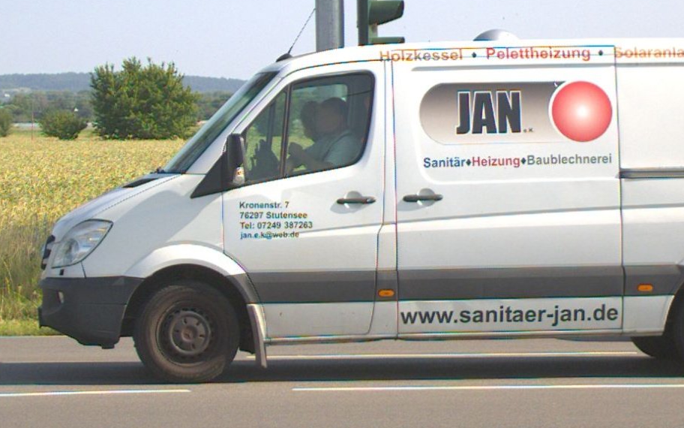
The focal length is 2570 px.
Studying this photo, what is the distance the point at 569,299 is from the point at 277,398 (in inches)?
91.4

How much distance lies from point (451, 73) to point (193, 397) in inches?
114

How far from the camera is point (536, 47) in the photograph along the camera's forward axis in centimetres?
1732

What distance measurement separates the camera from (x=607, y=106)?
1730cm

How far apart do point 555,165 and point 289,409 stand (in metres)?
3.00

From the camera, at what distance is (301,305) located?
17.1 metres

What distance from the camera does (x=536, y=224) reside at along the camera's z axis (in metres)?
17.2

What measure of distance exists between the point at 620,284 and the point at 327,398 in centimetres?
241

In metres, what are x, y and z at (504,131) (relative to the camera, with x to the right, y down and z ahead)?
(1.09, -0.55, 17.25)

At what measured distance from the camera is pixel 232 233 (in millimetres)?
17108

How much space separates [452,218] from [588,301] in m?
1.07

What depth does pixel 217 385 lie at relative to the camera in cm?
1701

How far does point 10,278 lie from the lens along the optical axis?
107 feet

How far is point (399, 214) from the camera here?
56.3 ft

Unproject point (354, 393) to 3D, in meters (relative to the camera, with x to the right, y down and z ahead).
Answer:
(0.08, 1.13, 16.39)

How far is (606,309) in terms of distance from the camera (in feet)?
56.5

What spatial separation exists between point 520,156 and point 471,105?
0.47 m

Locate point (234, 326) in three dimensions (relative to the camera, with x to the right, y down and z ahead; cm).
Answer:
(-71, 74, 1704)
